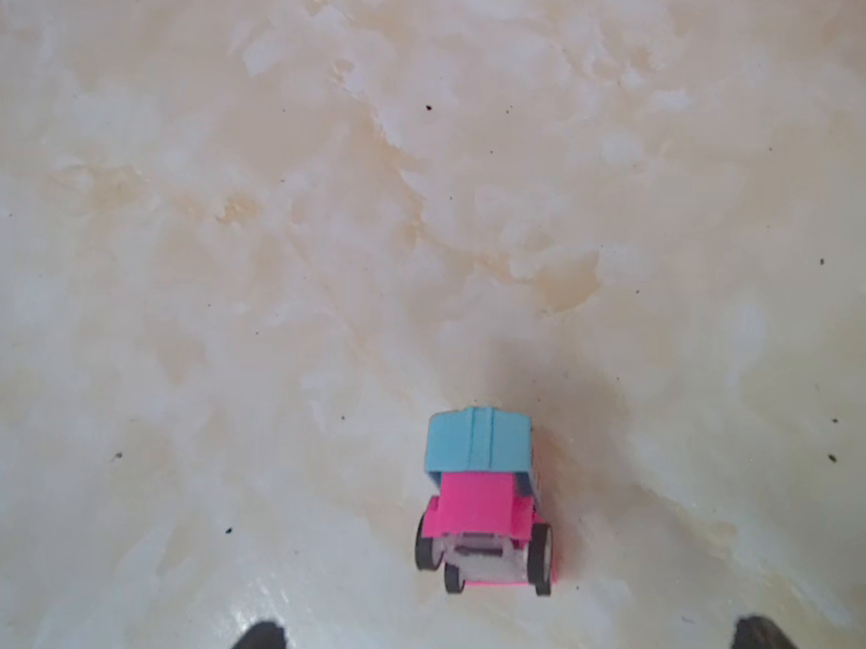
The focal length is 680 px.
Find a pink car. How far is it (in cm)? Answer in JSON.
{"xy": [481, 530], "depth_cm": 14.9}
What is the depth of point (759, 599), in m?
0.179
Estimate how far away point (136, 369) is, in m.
0.219
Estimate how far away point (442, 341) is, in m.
0.208
